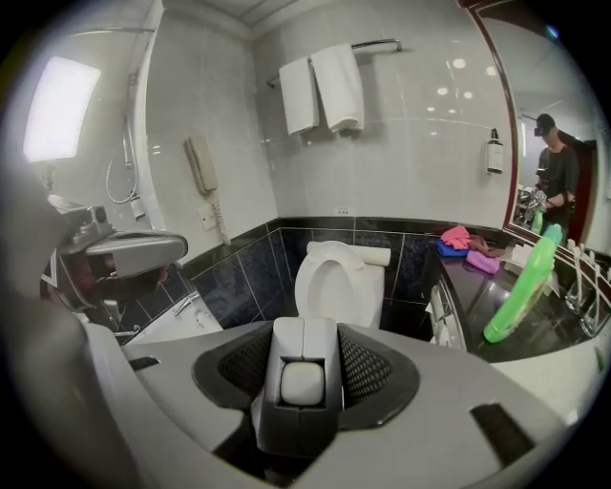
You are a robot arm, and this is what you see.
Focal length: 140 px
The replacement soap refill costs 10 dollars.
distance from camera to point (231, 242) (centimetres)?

59.7

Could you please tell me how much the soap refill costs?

10 dollars.

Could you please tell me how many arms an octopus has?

An octopus has eight arms.

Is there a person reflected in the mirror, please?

Yes, a person in dark clothing and a dark cap is reflected in the mirror.

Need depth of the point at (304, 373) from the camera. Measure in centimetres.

7.1

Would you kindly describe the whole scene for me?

This is a bathroom with pale upper walls and dark tiles lower down, seen through a wide, rounded lens. A toilet stands near the back, with a dark counter holding several items to the right. Part of a grey and black device fills the foreground.

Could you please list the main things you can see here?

I can see a toilet, white towels on a rail, a wall phone, a green bottle, some colourful cloths or sponges on a dark counter, and a mirror.

